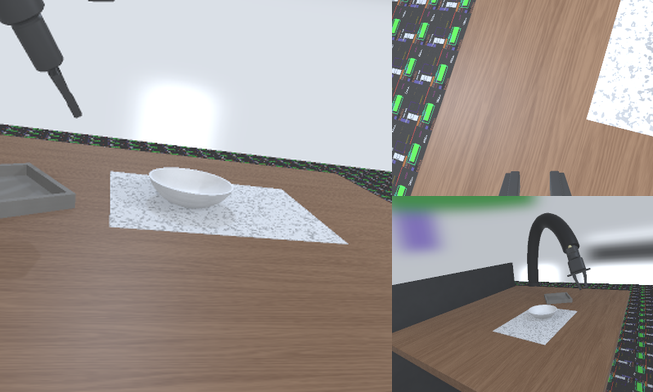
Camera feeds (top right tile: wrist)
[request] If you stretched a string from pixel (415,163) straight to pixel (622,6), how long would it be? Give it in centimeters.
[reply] 130.9 cm.
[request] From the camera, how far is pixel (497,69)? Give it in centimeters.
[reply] 27.7 cm.
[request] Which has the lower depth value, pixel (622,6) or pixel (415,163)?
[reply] Pixel (622,6).
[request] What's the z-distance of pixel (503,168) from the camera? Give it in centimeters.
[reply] 24.4 cm.
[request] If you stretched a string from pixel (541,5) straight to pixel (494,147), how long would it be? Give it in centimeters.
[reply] 16.3 cm.
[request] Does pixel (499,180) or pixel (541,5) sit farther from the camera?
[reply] Pixel (541,5).
